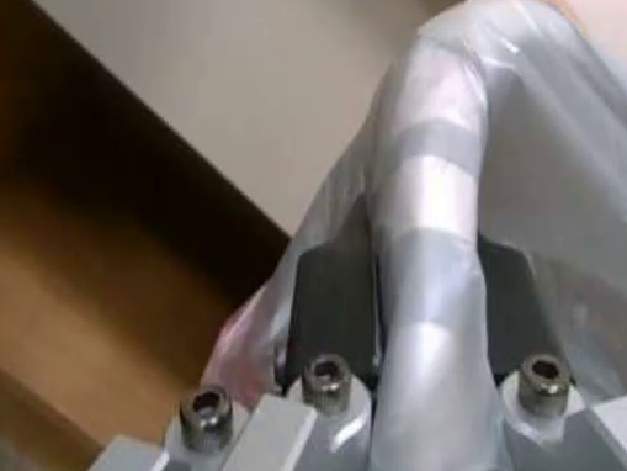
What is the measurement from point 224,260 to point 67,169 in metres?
0.172

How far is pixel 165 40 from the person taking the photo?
32.5 centimetres

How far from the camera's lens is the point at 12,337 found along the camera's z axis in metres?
0.468

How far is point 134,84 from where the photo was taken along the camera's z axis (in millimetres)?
338

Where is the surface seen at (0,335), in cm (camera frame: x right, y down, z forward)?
(-23.3, 5.6, 46.2)

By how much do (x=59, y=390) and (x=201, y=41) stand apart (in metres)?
0.259

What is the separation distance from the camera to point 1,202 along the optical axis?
0.523 metres

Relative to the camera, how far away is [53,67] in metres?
0.522

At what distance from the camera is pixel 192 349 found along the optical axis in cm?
57.1

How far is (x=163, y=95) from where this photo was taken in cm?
33.7

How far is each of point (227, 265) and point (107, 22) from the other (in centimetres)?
34.9

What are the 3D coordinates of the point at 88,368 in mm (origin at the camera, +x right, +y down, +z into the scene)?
(-179, 79, 493)

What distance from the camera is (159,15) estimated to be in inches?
12.61

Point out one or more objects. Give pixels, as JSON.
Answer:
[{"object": "bag", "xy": [434, 189]}]
